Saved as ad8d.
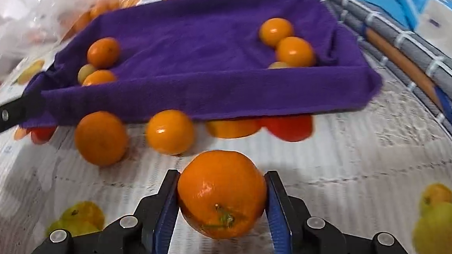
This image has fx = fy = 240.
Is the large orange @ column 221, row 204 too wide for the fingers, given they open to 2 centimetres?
yes
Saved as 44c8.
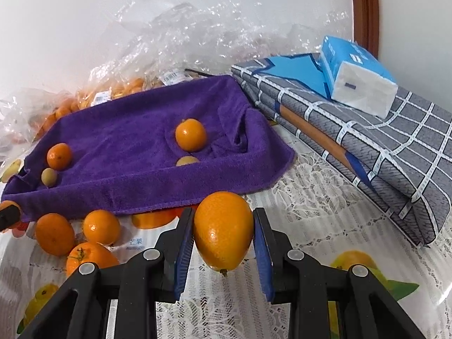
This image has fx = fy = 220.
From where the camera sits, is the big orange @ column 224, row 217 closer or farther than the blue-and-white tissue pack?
closer
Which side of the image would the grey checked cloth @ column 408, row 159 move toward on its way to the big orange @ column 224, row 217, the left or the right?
left
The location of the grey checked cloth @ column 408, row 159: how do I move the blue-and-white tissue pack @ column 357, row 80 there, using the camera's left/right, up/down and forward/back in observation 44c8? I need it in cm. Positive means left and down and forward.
(-1.4, 9.4, -6.1)
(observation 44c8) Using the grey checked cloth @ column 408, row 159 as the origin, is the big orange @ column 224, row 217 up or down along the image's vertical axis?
down
